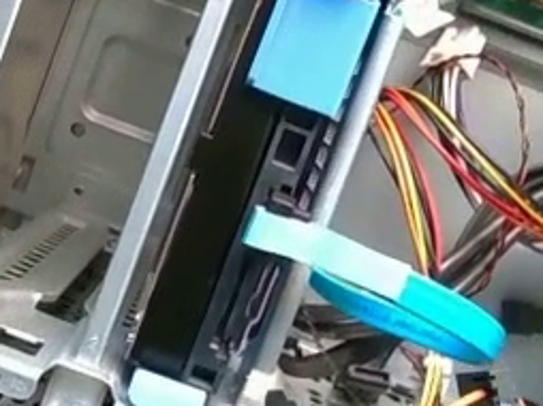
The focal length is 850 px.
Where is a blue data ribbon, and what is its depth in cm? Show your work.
Location: (353, 276)
Edges: (248, 224), (498, 349)
Span in pixels = √((498 - 248)² + (349 - 224)²) = 280 px
Actual span ≈ 6.1 cm
Distance from the camera = focal length × actual span / span in pixels = 850 × 6.1 / 280 = 18.5 cm
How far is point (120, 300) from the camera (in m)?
0.19
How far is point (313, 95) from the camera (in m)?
0.18
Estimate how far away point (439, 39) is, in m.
0.32
